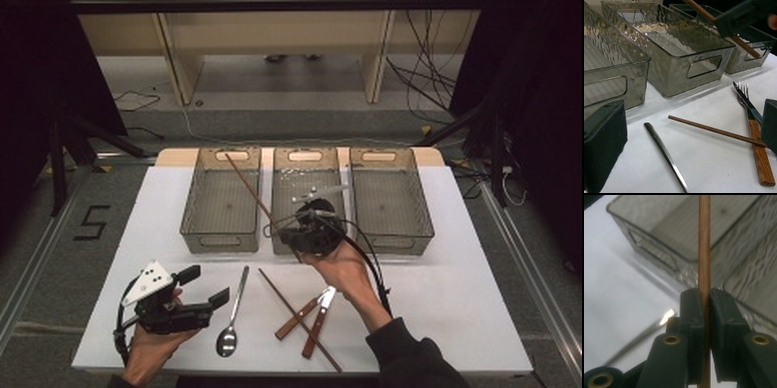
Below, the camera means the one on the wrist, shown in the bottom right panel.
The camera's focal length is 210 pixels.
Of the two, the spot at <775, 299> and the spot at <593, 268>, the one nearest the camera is the spot at <775, 299>.
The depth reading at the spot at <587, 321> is 11 in.
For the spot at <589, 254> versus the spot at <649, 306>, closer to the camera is the spot at <649, 306>.
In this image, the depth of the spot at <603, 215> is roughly 15 in.
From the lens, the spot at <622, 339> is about 10 in away.
